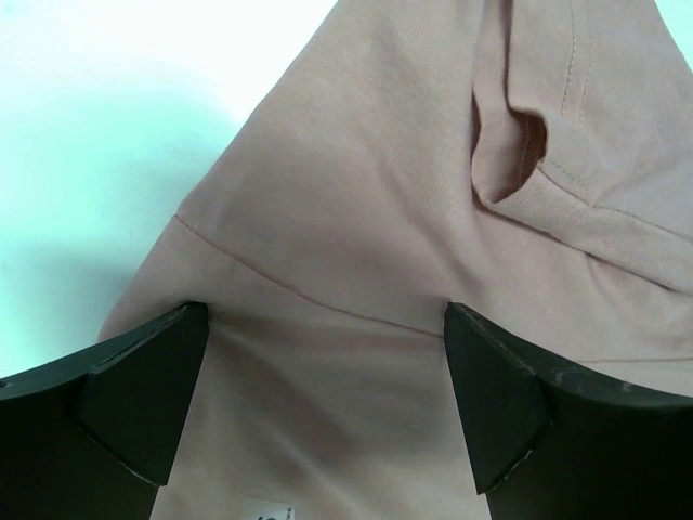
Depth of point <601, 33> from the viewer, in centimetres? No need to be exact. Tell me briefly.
Looking through the camera, point <601, 33> is about 15 centimetres away.
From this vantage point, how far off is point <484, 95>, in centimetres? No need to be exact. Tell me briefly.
From where the picture was taken, point <484, 95> is about 15 centimetres away.
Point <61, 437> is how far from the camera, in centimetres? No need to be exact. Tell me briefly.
Point <61, 437> lies at roughly 7 centimetres from the camera.
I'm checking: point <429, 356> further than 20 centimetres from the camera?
No
